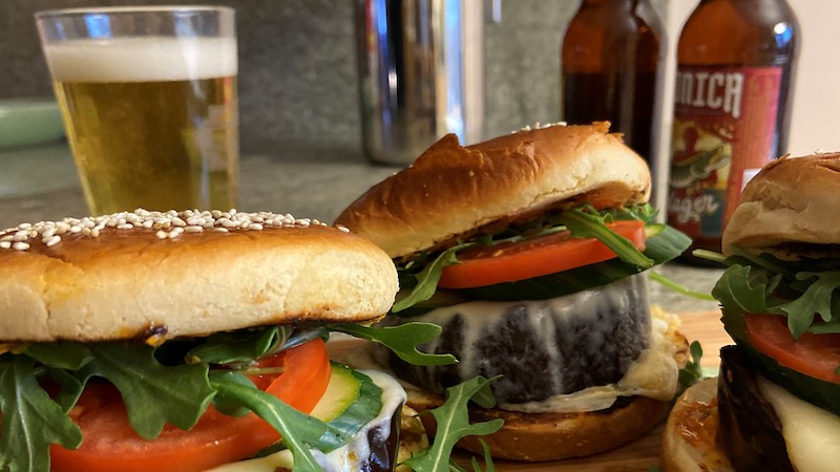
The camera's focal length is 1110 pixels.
The toasted brioche bun at 497,186 has a depth from the camera of 37.4 cm.
Along the camera's viewing axis, the tomato slice at 534,258 is 37.4 cm out.
Relative to the camera, the bottom bun at 553,429 sits at a depth of 37.2 cm.
When the burger with sesame bun at 534,283 and point 823,333 are compared by distance to the camera, the closer is point 823,333.
The estimated depth of the melted cheese at 565,309 from the camera is 38.0 cm.
The actual distance between the toasted brioche bun at 497,186 and the melted cheese at 565,309 is close to 4.9 cm.
Measured in 3D, the distance from the tomato slice at 534,258 to point 602,390 is 5.3 cm.
From the burger with sesame bun at 534,283 to the bottom bun at 553,429 it is 4.9 cm.
